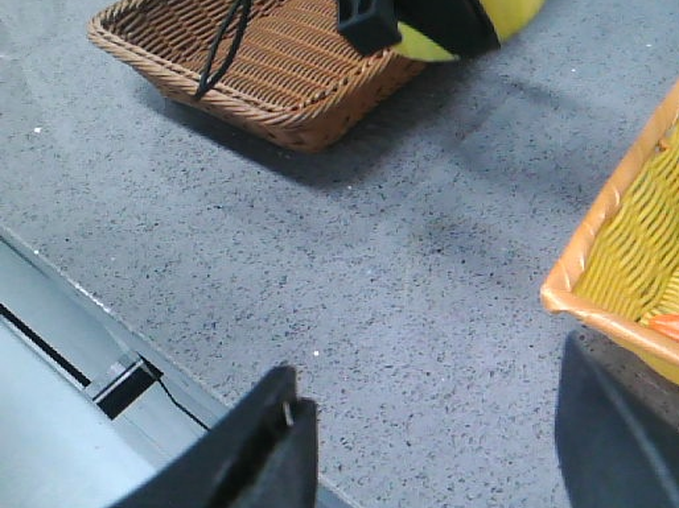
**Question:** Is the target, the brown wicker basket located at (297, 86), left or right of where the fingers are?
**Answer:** Hmm, left.

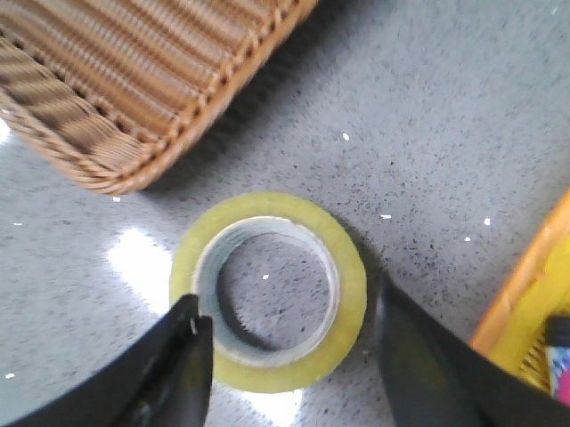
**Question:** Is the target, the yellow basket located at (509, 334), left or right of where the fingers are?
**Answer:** Hmm, right.

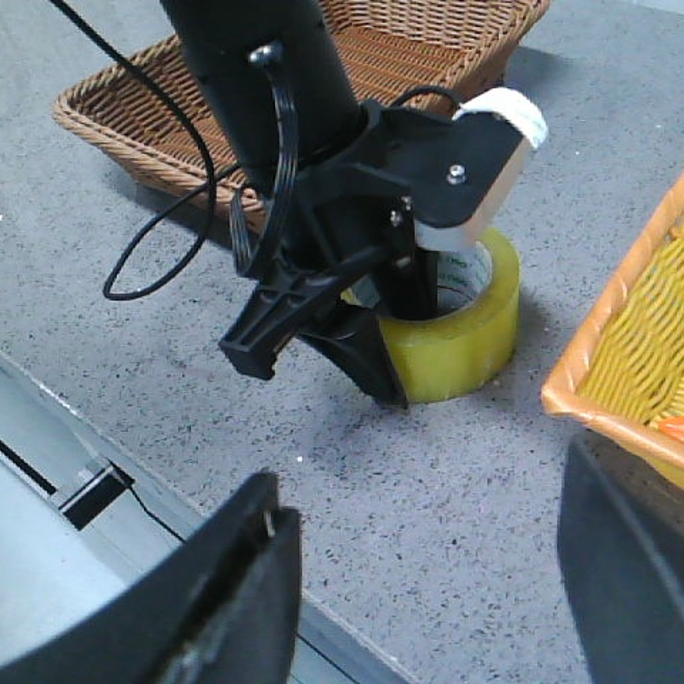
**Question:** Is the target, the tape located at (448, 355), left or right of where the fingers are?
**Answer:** Hmm, right.

